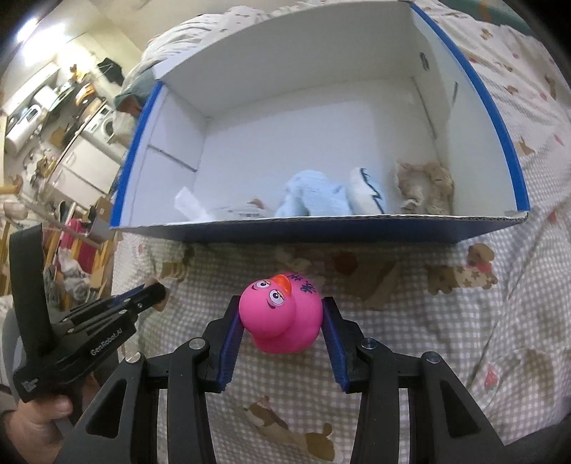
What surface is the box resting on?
A pale patterned fabric with brown animal shapes

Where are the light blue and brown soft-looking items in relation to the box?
They are inside the open box.

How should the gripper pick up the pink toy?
Close the fingers gently around its sides so it isn't squashed or dropped.

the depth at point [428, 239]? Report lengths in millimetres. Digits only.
146

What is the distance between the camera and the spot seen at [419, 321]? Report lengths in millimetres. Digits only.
134

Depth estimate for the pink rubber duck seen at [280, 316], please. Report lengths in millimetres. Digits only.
92

